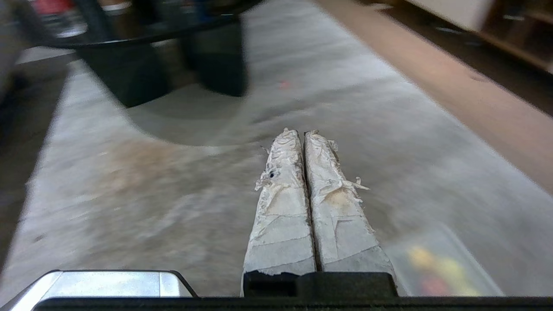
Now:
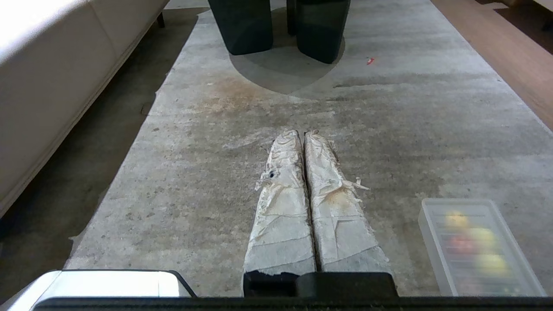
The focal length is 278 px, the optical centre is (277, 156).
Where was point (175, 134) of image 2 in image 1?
[69, 238]
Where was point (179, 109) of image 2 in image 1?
[68, 198]
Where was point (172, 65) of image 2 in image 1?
[45, 139]
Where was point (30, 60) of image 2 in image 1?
out of view
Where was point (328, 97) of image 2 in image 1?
[249, 138]
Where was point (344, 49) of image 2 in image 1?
[252, 77]
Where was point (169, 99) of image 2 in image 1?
[51, 188]
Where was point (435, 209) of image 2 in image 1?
[397, 252]
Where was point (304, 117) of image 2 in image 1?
[228, 170]
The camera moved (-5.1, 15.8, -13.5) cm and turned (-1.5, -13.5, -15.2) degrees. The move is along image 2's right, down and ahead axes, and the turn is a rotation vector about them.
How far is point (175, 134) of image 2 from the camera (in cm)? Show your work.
In image 1: (69, 238)
Lens distortion: small
Corrected for the turn = (69, 238) rotated by (1.5, 13.5, 15.2) degrees = (147, 178)
Parallax in y = 178 - 134 = 44 px
Pixels from centre = 178 - 156 = 22 px
Depth = (focal length * move down - pixels from centre * move ahead) / parallax = (278 * 15.8 - 22 * (-13.5)) / 44 = (4392.4 - (-297)) / 44 = 4689.4 / 44 = 106.6 cm
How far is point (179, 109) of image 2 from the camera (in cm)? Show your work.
In image 1: (68, 198)
Lens distortion: small
Corrected for the turn = (68, 198) rotated by (1.5, 13.5, 15.2) degrees = (154, 145)
Parallax in y = 145 - 109 = 36 px
Pixels from centre = 145 - 156 = -11 px
Depth = (focal length * move down - pixels from centre * move ahead) / parallax = (278 * 15.8 - (-11) * (-13.5)) / 36 = (4392.4 - 148.5) / 36 = 4243.9 / 36 = 117.9 cm
